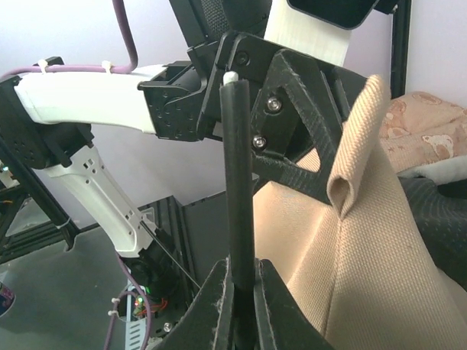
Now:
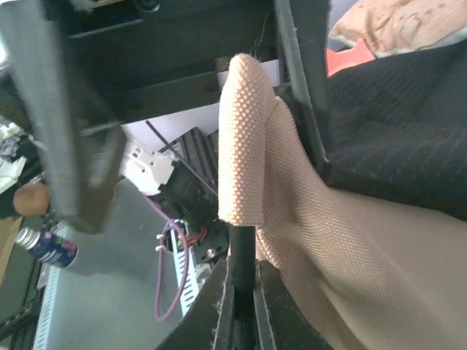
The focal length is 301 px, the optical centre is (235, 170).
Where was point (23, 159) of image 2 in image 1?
out of view
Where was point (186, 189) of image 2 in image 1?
[162, 257]
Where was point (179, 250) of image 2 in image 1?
[133, 318]
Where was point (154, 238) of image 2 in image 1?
[108, 301]
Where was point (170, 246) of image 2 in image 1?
[123, 313]
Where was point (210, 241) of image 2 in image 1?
[169, 314]
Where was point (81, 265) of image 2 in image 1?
[13, 320]
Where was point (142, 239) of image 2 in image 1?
[94, 300]
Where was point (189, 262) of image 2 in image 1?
[141, 333]
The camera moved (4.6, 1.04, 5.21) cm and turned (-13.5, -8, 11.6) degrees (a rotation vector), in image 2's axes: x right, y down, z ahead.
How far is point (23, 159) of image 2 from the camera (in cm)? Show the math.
In image 1: out of view, so can't triangulate
Estimated depth ~ 126.2 cm
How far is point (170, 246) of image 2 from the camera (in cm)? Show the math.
In image 1: (123, 313)
Lens distortion: small
Without the rotation = (123, 313) rotated by (13.5, 8, -11.6) degrees = (196, 244)
Disparity in x = 196 - 170 = 26 px
Pixels from centre = 196 - 235 = -39 px
Depth = (focal length * move right - pixels from centre * move ahead) / disparity = (301 * 4.6 - (-39) * 5.21) / 26 = (1384.6 - (-203.19)) / 26 = 1587.79 / 26 = 61.1 cm
